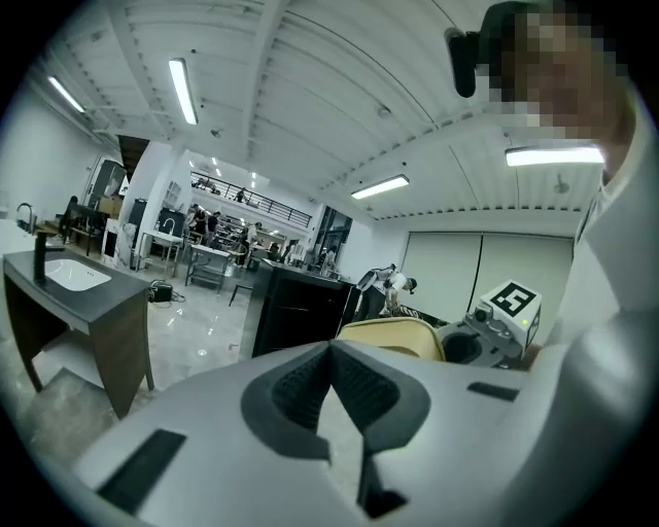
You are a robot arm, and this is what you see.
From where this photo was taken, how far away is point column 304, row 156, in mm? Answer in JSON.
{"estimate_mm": 2617}
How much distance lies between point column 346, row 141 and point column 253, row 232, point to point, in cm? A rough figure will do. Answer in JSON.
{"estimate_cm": 326}
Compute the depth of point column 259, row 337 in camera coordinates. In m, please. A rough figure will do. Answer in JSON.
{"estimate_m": 0.55}
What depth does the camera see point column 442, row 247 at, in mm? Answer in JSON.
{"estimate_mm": 3131}
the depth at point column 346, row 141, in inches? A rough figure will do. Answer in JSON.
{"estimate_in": 79}
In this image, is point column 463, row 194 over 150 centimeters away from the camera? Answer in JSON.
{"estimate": true}
